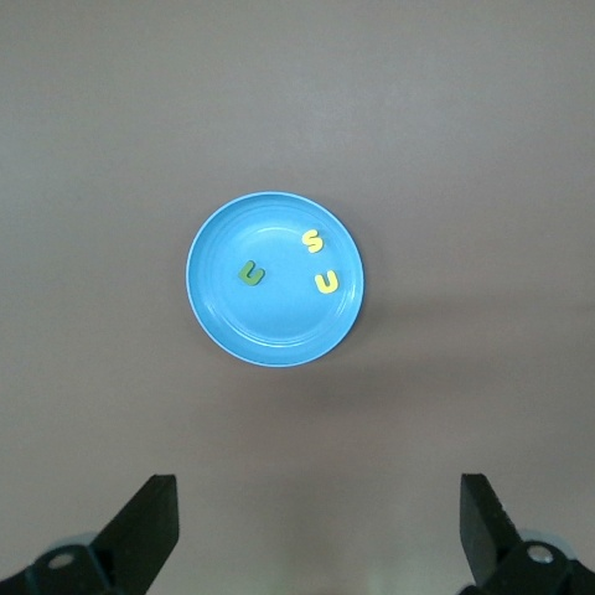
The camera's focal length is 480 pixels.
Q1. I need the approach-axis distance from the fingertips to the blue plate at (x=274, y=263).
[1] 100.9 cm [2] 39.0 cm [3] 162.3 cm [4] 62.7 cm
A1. [2]

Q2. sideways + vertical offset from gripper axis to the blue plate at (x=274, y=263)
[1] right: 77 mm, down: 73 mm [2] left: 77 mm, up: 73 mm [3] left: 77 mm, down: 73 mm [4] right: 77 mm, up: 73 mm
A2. [2]

